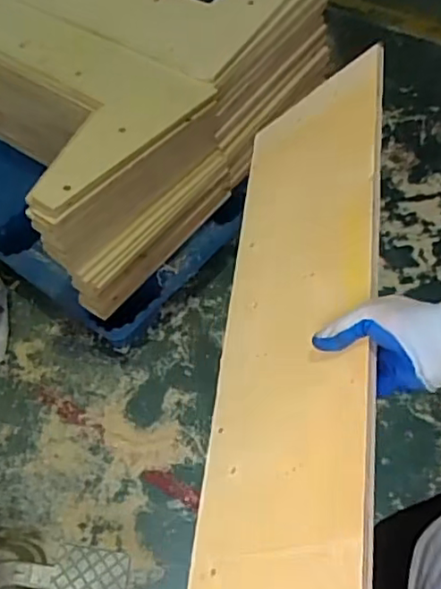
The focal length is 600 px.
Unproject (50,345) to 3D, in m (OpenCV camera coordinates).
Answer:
(-0.495, 0.147, 1.719)

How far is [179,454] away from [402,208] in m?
1.176

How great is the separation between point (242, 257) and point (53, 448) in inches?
38.18

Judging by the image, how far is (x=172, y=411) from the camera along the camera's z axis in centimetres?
161.5

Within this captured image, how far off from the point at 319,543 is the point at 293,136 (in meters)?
0.543

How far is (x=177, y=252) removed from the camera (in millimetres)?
1705

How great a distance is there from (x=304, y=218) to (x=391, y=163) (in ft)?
5.487

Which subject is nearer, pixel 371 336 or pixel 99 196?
pixel 371 336

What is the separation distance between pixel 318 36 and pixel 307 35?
9.5 centimetres

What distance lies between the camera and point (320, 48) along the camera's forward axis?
6.836 feet

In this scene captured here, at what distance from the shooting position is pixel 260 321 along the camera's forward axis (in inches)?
28.16

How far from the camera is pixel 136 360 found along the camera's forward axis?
1.692m

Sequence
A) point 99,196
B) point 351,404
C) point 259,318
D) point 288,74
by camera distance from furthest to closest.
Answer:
point 288,74 → point 99,196 → point 259,318 → point 351,404

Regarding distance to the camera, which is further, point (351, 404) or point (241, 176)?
point (241, 176)

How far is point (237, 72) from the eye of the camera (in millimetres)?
1605

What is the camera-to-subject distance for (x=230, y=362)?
2.358 feet

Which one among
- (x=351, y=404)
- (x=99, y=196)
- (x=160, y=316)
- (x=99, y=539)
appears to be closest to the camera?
(x=351, y=404)

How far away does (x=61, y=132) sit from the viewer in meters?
1.629

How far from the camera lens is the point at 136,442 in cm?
155.0

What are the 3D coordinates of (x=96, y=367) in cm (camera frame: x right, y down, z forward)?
(-35.0, 20.5, 167.1)

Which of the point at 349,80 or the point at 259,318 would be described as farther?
the point at 349,80

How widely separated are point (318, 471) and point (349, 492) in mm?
39

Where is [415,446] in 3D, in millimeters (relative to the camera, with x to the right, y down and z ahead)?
(485, 381, 1565)
